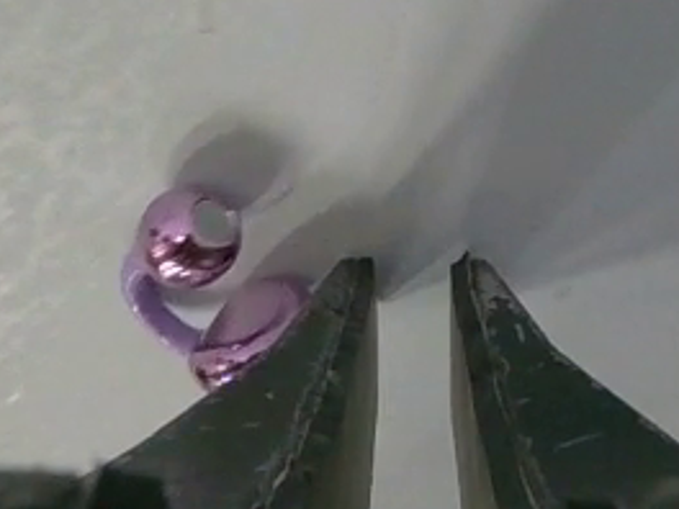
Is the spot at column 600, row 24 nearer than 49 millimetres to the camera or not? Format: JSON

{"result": false}

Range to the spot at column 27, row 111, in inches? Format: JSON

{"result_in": 5.4}

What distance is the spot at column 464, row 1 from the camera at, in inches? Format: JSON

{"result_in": 4.8}

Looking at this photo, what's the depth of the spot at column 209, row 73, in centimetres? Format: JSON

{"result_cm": 13.0}

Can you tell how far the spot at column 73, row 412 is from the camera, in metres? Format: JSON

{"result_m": 0.176}

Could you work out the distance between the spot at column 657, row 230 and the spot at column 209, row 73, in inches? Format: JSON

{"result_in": 2.4}

